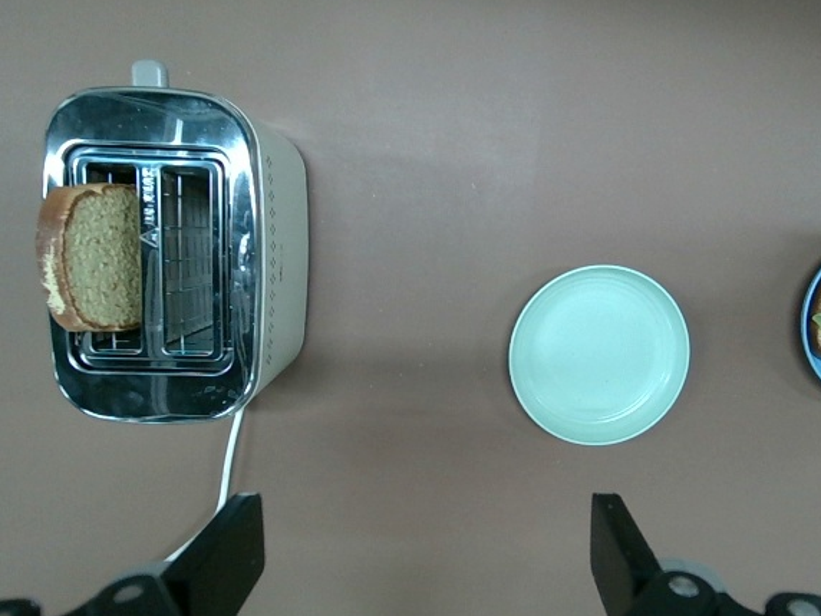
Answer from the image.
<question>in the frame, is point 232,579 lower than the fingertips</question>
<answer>yes</answer>
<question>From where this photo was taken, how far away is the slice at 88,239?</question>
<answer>37.6 cm</answer>
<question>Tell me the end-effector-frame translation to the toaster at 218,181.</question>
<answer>left: 16.7 cm, up: 12.3 cm and forward: 24.7 cm</answer>
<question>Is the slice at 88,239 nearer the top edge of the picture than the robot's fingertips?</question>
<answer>yes</answer>
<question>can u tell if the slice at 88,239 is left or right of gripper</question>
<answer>left</answer>
